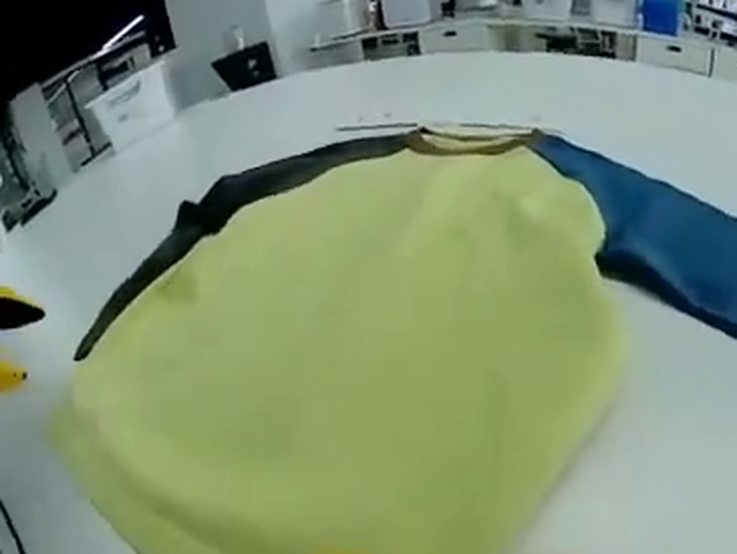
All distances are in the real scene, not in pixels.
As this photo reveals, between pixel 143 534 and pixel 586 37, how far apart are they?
4665mm

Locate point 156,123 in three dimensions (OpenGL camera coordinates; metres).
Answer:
(-0.721, 0.535, -1.232)

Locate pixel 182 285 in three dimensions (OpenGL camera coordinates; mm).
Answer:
(-146, 0, -309)

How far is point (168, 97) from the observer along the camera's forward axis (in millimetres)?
1220

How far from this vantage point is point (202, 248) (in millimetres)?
345

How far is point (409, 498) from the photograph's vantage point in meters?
0.140

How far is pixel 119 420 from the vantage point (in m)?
0.215

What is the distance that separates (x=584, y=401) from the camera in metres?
0.149

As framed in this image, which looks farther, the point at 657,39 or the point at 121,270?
the point at 657,39

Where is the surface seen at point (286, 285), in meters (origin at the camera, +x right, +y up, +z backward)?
(-0.053, -0.004, -0.270)

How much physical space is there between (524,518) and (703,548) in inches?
2.77

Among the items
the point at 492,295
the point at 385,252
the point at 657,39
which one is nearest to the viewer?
the point at 492,295

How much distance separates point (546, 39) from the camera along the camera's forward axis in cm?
354.7

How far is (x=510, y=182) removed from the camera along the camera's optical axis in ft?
1.016

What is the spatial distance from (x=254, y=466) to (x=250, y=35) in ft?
9.662

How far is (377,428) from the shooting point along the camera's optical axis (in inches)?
6.63

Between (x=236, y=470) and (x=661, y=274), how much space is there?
9.45 inches

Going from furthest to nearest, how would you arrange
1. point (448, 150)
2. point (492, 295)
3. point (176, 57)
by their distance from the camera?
point (176, 57), point (448, 150), point (492, 295)

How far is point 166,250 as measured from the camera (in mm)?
381

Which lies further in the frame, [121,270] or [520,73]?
[520,73]

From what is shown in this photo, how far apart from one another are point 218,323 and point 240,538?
0.145 metres

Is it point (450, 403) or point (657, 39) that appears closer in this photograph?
point (450, 403)

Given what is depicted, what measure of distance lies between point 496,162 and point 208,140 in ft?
2.004
